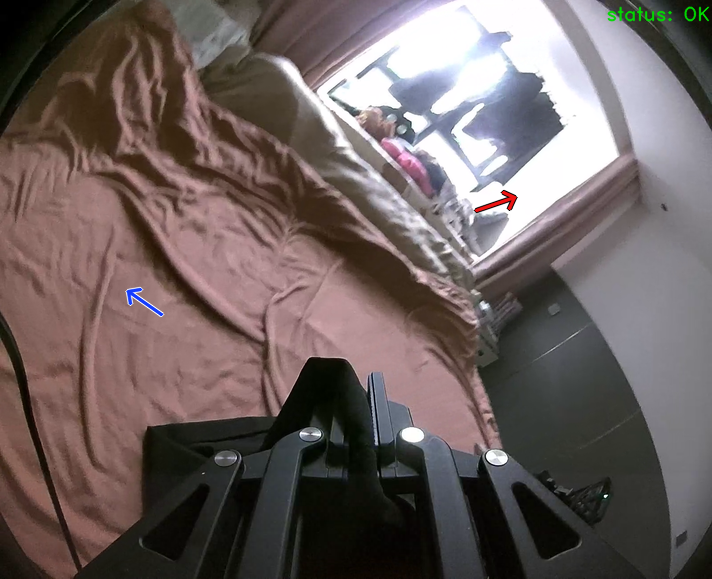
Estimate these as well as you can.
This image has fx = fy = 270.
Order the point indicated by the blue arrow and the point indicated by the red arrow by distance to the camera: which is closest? Looks like the point indicated by the blue arrow.
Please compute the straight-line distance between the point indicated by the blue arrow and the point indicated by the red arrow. My estimate is 236.8 centimetres.
